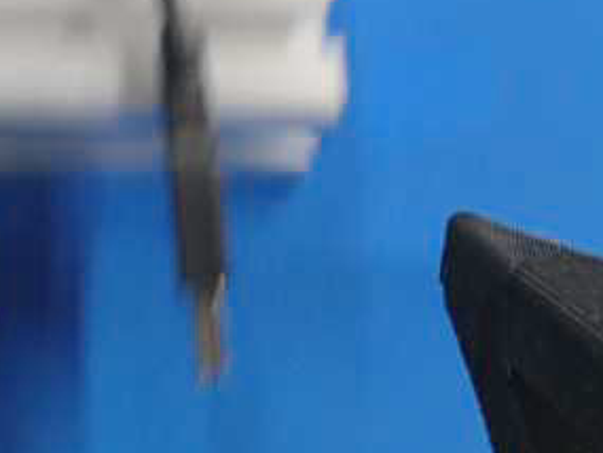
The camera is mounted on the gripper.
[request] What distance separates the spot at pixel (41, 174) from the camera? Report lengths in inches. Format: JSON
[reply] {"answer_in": 8.3}
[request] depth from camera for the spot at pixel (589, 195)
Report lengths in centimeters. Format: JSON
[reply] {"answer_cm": 23.3}
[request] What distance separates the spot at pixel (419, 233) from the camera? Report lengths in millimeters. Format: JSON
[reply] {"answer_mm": 223}
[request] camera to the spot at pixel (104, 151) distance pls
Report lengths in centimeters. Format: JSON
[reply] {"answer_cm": 20.4}
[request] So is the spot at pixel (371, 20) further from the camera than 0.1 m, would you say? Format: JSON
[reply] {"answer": true}
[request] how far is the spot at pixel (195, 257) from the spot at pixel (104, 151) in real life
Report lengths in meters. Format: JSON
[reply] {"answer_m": 0.034}
